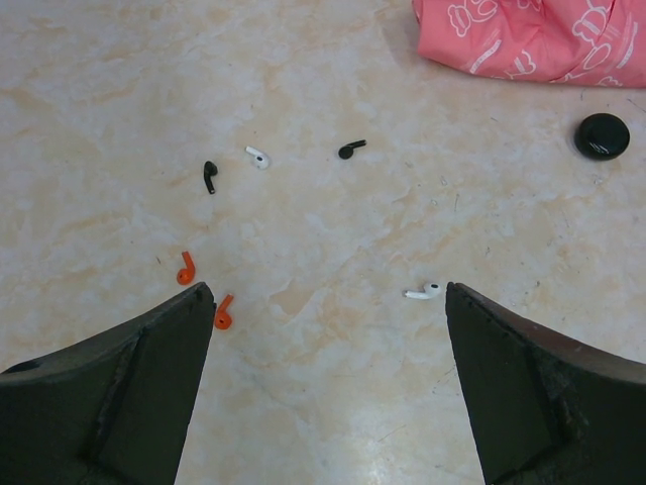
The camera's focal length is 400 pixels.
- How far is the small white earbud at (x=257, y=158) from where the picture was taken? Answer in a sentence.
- The depth of the small white earbud at (x=257, y=158) is 40.0 cm.
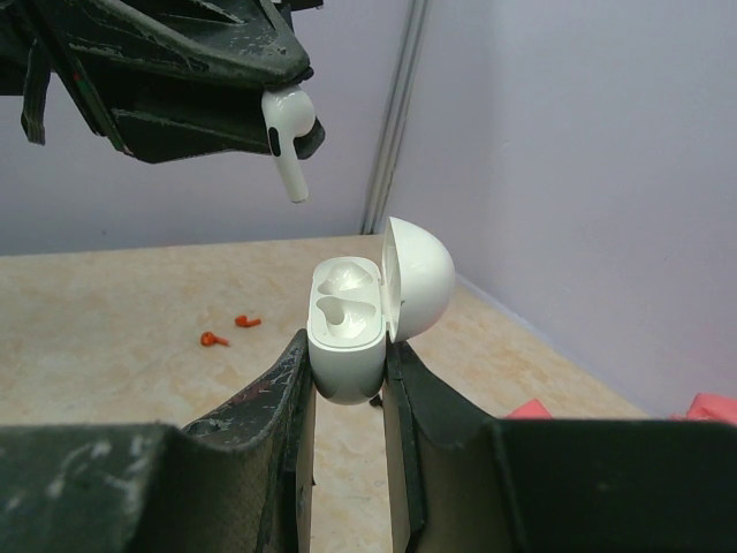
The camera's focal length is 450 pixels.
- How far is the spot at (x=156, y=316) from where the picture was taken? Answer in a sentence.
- The depth of the spot at (x=156, y=316) is 53.8 cm.
